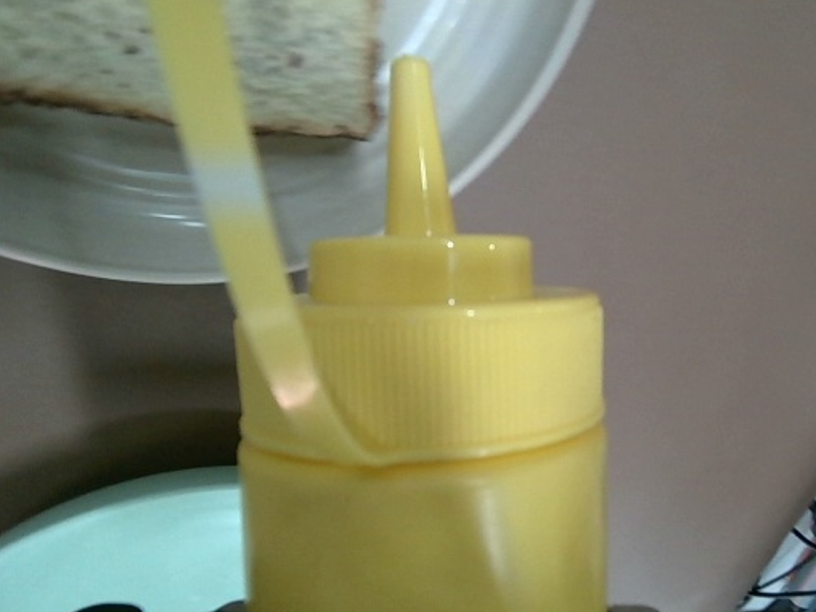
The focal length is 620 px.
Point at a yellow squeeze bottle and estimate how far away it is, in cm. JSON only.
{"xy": [426, 574], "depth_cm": 8.0}
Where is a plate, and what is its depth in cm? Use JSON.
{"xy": [84, 193], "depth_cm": 15.6}
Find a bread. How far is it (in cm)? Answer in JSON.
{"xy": [66, 40], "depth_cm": 13.6}
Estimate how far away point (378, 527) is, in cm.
7.9
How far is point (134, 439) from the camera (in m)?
0.221
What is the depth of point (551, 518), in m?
0.087
